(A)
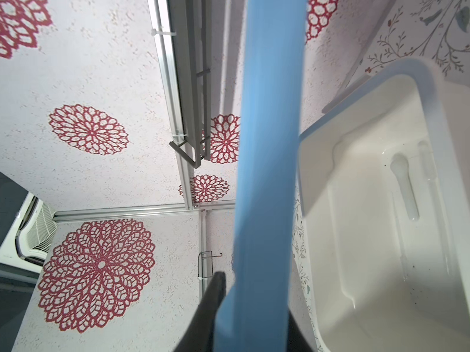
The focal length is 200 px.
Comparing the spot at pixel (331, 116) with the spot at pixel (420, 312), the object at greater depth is the spot at pixel (420, 312).
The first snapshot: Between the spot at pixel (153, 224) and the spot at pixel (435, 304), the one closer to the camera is the spot at pixel (435, 304).
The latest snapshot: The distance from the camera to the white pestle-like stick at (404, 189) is 33 centimetres.
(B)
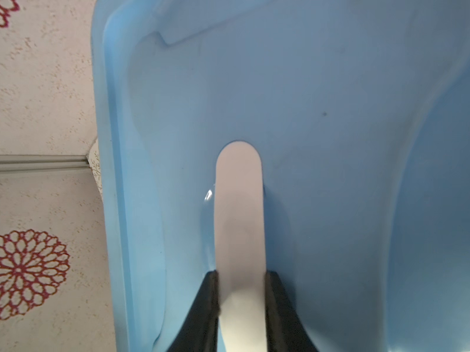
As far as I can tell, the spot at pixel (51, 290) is 47 centimetres from the camera.
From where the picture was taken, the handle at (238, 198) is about 10 centimetres away.
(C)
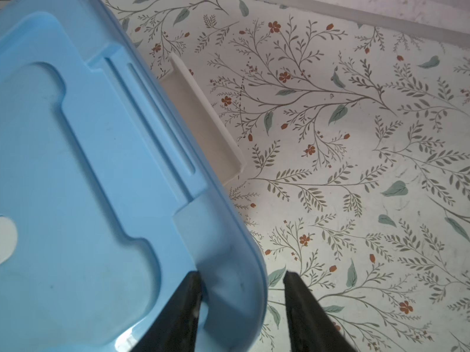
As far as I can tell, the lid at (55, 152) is 11 centimetres from the camera.
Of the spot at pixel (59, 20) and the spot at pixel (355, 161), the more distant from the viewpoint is the spot at pixel (355, 161).
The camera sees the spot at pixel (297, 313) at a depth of 8 centimetres.
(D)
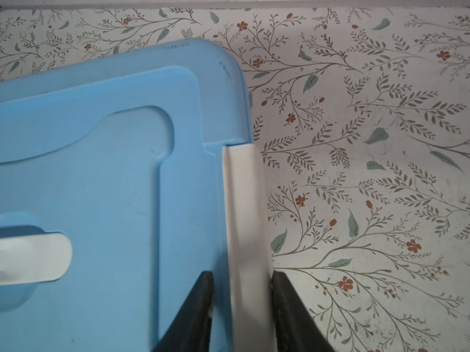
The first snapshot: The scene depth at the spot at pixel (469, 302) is 13 centimetres.
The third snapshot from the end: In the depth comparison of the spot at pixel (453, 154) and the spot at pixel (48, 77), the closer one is the spot at pixel (453, 154).
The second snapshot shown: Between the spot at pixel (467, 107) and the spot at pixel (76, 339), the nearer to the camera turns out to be the spot at pixel (467, 107).
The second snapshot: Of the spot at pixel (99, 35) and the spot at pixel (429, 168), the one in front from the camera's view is the spot at pixel (429, 168).
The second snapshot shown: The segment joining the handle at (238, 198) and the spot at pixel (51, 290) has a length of 61 centimetres.
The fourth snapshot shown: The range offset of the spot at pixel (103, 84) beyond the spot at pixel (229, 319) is 4 centimetres.
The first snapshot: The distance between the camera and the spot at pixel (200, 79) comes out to 34 centimetres.
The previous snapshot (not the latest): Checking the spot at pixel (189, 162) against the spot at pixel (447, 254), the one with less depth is the spot at pixel (189, 162).
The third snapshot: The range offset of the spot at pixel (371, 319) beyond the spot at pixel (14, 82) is 12 centimetres.
